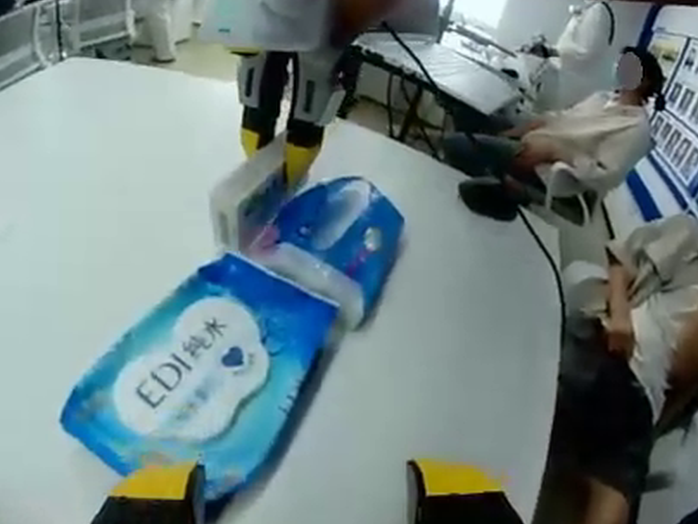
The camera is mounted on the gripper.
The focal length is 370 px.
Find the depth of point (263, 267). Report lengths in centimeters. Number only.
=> 25.8
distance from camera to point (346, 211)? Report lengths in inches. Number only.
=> 11.7
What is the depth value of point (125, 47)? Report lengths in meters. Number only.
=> 2.390
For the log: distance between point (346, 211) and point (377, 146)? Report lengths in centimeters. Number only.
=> 25.8
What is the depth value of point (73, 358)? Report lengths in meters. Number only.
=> 0.207
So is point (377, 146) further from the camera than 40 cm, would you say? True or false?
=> true
